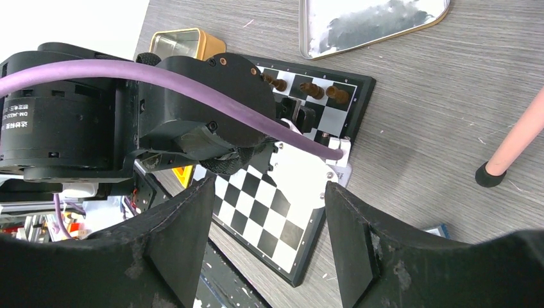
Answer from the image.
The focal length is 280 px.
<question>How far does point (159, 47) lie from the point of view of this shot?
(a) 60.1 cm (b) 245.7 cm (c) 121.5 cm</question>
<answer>(a) 60.1 cm</answer>
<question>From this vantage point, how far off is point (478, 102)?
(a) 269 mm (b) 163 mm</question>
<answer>(a) 269 mm</answer>
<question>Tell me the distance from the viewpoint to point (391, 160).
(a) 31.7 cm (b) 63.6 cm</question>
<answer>(a) 31.7 cm</answer>
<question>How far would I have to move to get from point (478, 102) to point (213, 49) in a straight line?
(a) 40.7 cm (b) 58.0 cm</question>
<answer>(a) 40.7 cm</answer>
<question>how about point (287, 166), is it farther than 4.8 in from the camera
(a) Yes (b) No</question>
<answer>(a) Yes</answer>
